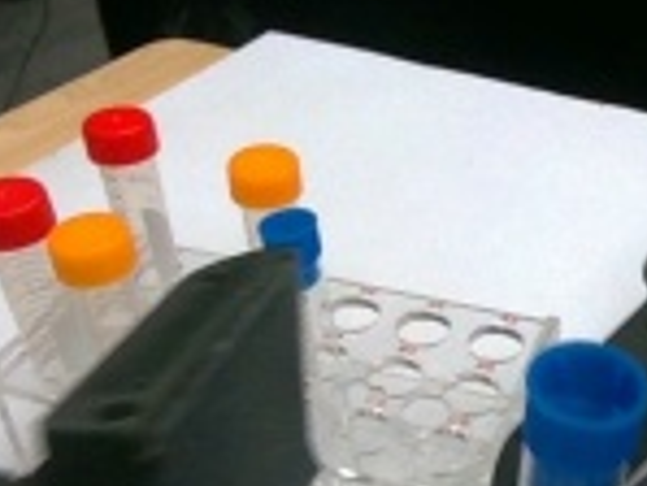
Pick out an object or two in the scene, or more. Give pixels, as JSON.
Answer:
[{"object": "clear rack", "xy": [419, 410]}]

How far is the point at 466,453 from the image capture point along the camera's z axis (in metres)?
0.25

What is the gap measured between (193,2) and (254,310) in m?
1.61

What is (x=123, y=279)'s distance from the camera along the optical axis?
10.51 inches

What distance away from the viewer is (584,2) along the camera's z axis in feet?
3.54

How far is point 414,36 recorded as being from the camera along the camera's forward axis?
4.410 ft

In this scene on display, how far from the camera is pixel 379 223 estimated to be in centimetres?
48.0

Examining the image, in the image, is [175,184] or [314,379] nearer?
[314,379]

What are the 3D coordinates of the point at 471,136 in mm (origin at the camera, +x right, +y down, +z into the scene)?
(87, -62, 550)

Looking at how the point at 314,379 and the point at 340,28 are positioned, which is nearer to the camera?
the point at 314,379

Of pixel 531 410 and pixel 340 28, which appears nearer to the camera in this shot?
pixel 531 410

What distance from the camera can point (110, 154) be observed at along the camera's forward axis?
0.30 metres

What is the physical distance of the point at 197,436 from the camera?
0.08 meters

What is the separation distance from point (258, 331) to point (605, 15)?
1.06 m

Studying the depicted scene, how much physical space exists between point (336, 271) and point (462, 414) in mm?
189

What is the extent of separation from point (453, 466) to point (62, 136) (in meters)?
0.44

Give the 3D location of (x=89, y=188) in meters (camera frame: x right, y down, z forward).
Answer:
(-0.119, -0.028, 0.533)

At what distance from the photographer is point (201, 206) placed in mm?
510
